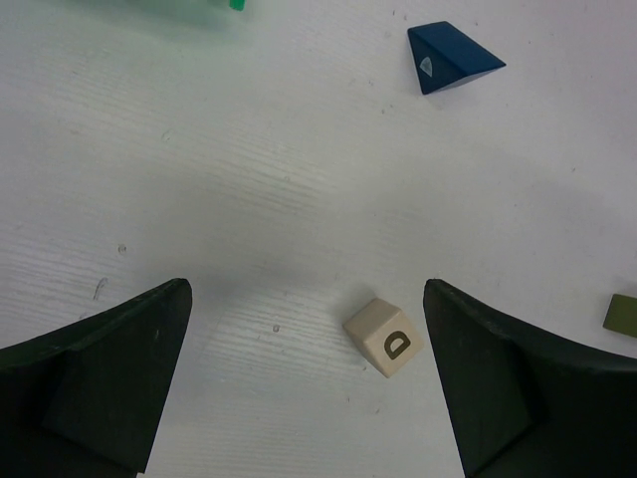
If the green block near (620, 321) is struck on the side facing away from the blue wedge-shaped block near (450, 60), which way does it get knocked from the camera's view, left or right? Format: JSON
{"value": "left"}

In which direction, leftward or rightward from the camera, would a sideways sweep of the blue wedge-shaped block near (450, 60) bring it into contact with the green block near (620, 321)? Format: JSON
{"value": "rightward"}

